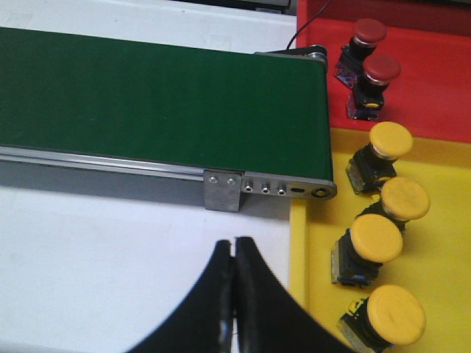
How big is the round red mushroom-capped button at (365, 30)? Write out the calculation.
Actual size ≈ 3.6 cm
Edge pixels: (354, 30), (386, 30)
Apparent size = 386 − 354 = 32 px
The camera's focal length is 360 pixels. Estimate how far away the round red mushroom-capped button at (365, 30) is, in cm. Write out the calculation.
Distance = focal length × actual size / apparent size = 360 × 3.6 / 32 = 40.5 cm
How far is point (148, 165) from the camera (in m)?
0.308
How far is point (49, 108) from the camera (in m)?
0.329
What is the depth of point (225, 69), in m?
0.371
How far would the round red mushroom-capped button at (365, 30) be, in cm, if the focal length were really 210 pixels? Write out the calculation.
Distance = focal length × actual size / apparent size = 210 × 3.6 / 32 = 23.6 cm
